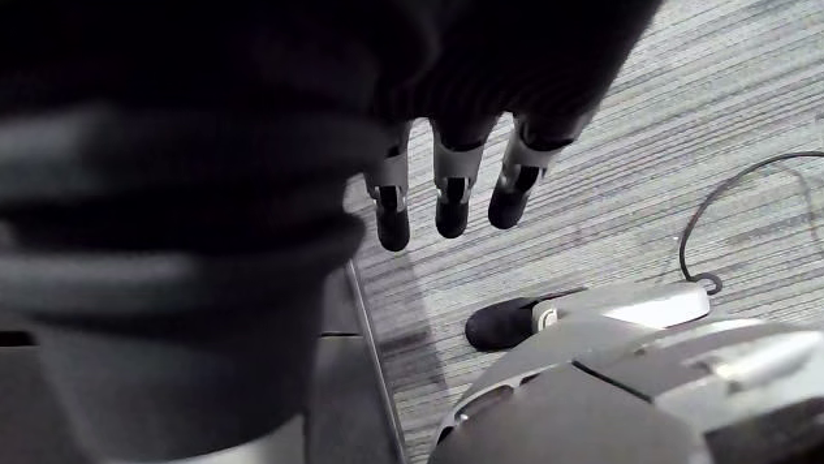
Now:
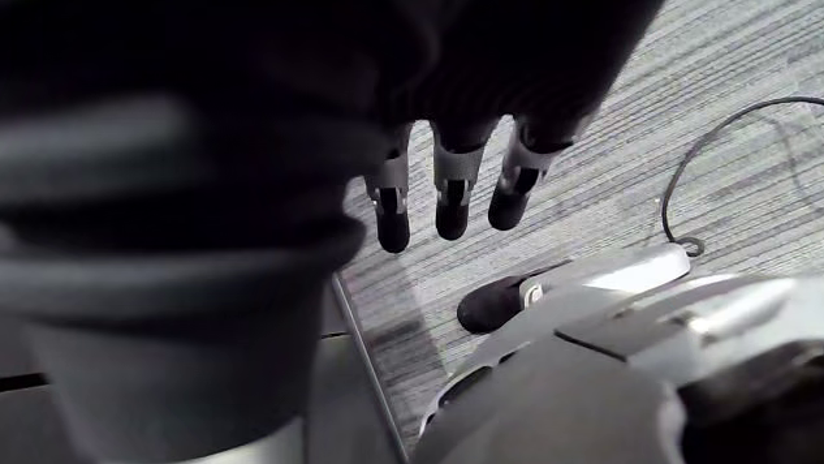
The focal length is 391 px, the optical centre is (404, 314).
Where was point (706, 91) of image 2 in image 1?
[732, 138]
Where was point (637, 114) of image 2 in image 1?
[663, 152]
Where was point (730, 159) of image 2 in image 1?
[751, 206]
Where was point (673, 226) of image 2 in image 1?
[690, 265]
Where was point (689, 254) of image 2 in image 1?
[708, 295]
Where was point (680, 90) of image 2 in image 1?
[707, 134]
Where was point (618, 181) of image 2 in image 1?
[639, 216]
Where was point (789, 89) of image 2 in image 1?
[814, 144]
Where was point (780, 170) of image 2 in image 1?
[799, 221]
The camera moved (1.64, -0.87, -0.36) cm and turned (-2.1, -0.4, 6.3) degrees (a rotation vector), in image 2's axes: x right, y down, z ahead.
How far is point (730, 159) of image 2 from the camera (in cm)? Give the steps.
In image 1: (751, 206)
Lens distortion: small
Without the rotation = (751, 206) rotated by (2.1, 0.4, -6.3) degrees = (745, 151)
Disparity in x = 745 − 730 = 15 px
Pixels from centre = 745 − 404 = 341 px
Depth = (focal length × move right − pixels from centre × move ahead) / disparity = (391 × 1.64 − 341 × (-0.36)) / 15 = (641.24 − (-122.76)) / 15 = 764 / 15 = 50.9 cm
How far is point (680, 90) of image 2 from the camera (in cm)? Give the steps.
In image 1: (707, 134)
Lens distortion: small
Without the rotation = (707, 134) rotated by (2.1, 0.4, -6.3) degrees = (694, 82)
Disparity in x = 694 − 680 = 14 px
Pixels from centre = 694 − 404 = 290 px
Depth = (focal length × move right − pixels from centre × move ahead) / disparity = (391 × 1.64 − 290 × (-0.36)) / 14 = (641.24 − (-104.4)) / 14 = 745.64 / 14 = 53.3 cm
